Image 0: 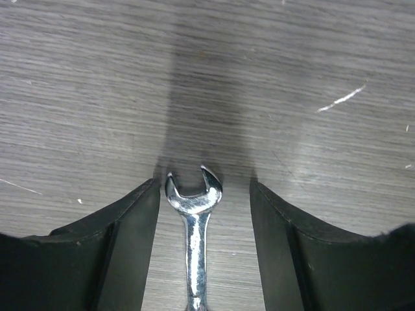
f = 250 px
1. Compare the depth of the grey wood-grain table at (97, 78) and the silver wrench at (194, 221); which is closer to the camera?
It's the grey wood-grain table.
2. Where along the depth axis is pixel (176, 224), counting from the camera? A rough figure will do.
I'd estimate 6 inches.
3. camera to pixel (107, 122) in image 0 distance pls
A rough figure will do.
That's 5 inches.
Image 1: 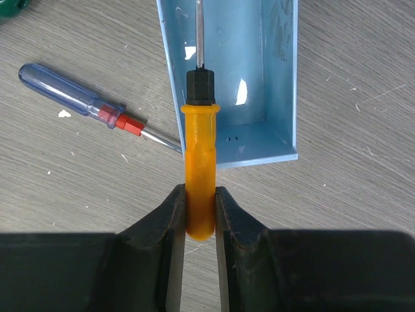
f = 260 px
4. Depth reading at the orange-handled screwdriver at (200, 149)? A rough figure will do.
Its depth is about 5 inches.
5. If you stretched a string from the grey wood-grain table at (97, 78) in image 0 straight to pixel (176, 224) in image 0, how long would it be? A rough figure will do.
The distance is about 4 inches.
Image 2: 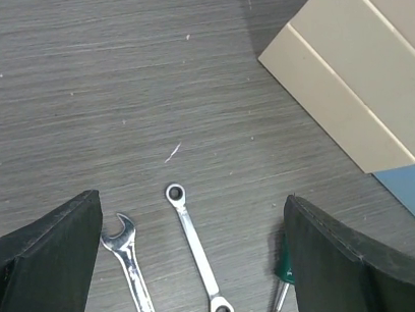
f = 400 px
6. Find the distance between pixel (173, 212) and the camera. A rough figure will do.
Maybe 15 inches.
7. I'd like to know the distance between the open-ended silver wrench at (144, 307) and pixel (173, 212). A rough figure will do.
Looks like 3 inches.
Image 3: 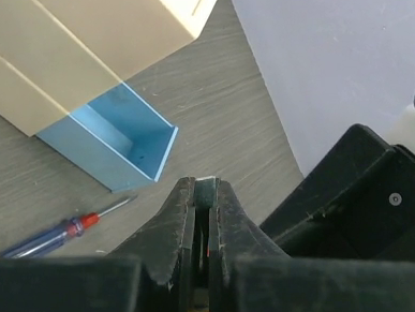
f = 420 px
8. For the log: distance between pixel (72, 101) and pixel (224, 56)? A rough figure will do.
About 16 inches apart.
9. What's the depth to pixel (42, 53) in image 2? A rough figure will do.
Close to 15 inches.
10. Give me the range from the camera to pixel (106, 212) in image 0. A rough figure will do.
It's roughly 4 inches from the lens.
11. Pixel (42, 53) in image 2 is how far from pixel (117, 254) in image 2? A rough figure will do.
8 inches or so.
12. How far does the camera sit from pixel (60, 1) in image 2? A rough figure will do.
15 inches.
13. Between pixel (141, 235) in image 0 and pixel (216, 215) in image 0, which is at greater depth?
Pixel (216, 215) in image 0.
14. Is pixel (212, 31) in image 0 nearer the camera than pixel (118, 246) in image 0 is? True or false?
False
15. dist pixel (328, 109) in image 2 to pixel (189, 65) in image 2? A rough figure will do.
6 inches
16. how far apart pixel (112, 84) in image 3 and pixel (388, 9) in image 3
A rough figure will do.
21 inches
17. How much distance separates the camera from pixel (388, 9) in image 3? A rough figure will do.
That's 26 inches.
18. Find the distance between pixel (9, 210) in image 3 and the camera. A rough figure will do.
Around 15 inches.
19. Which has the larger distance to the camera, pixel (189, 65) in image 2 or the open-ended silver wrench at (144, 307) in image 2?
Pixel (189, 65) in image 2, it's more distant.
